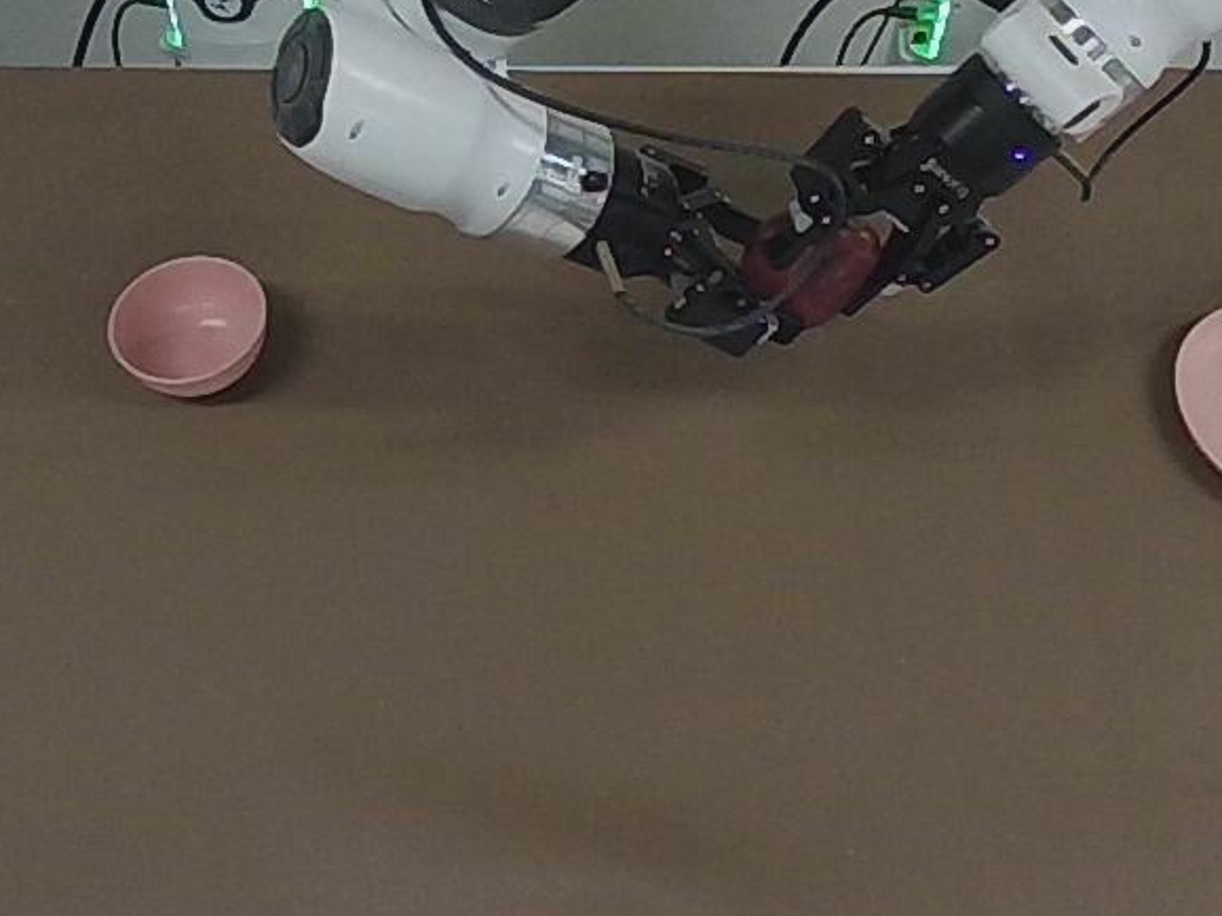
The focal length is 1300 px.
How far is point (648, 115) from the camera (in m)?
1.203
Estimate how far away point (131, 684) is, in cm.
88.2
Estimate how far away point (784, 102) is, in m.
1.221
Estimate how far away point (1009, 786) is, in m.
0.852
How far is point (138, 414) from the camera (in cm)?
101.2
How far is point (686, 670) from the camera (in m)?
0.895
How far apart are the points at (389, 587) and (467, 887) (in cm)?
21.2
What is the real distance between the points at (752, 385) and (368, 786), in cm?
41.6
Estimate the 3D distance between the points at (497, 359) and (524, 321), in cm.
4.4
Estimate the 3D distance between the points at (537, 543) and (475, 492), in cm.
6.2
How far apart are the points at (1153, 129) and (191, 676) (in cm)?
94.7
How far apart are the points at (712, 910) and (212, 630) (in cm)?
38.6
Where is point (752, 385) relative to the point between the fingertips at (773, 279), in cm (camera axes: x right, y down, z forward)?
0.8, 8.0, 18.5
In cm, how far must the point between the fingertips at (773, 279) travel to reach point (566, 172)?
20.8
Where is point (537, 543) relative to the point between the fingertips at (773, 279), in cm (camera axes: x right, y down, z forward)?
-16.0, 19.1, 10.3
